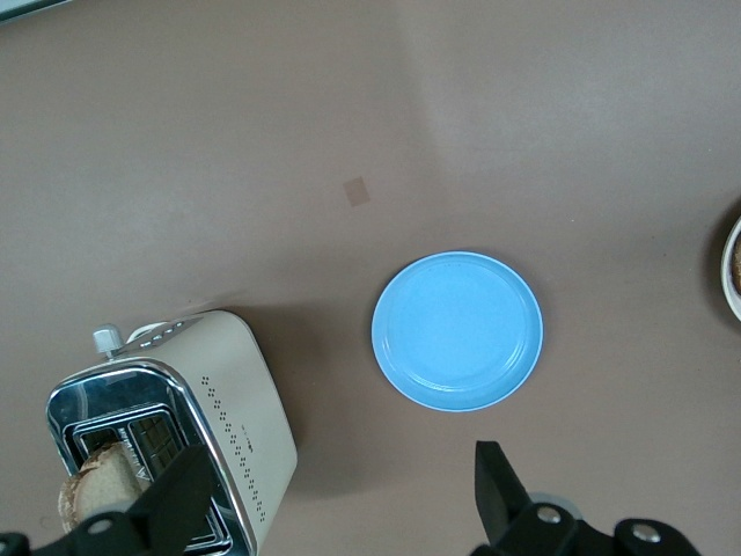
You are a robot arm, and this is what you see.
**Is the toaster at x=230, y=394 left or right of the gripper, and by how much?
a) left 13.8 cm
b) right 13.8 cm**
a) left 13.8 cm

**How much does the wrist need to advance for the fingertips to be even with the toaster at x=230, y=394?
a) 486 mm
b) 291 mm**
b) 291 mm

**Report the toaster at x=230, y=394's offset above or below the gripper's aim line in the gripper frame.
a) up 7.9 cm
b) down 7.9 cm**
b) down 7.9 cm

